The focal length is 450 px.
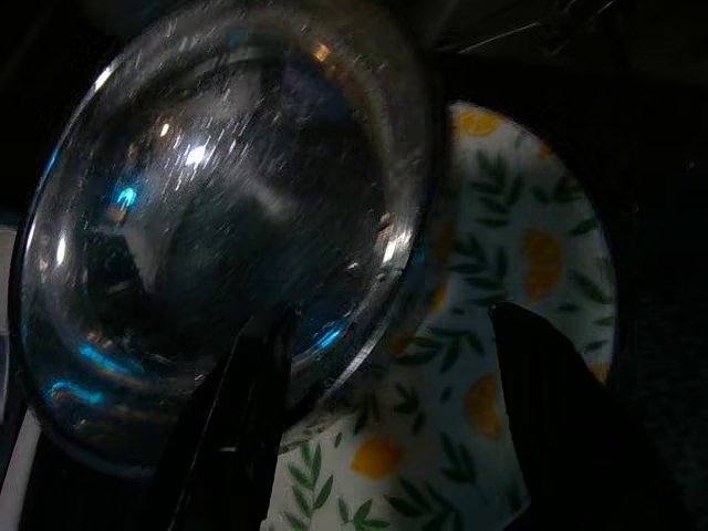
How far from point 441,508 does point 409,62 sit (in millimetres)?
145

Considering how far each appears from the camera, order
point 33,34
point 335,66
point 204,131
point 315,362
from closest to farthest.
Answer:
point 315,362, point 335,66, point 204,131, point 33,34

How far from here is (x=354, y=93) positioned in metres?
0.15

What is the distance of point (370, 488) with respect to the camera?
166mm

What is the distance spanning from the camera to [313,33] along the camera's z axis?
160 mm

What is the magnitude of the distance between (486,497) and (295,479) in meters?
0.07

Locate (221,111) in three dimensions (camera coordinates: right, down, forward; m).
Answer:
(-0.056, -0.063, 0.188)

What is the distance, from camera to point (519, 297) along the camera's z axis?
16.3cm

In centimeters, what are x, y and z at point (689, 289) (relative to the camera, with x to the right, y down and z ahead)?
(10.7, 0.9, 14.4)

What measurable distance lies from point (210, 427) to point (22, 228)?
16.5 cm

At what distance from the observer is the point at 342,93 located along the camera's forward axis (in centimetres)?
15.6

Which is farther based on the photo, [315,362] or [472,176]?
[472,176]

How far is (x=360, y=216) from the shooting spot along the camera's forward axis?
0.486 feet

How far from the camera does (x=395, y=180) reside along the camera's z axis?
130mm

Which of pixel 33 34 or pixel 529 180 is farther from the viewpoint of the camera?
pixel 33 34

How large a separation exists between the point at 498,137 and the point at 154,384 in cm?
16.1

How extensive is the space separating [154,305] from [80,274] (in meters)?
0.04

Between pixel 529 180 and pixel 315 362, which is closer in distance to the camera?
pixel 315 362

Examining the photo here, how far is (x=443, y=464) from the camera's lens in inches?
6.21

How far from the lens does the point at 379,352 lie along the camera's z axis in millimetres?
114

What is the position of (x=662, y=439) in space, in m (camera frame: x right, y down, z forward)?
(0.092, 0.054, 0.135)

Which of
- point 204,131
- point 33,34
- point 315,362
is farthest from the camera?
point 33,34

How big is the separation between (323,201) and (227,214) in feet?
0.15
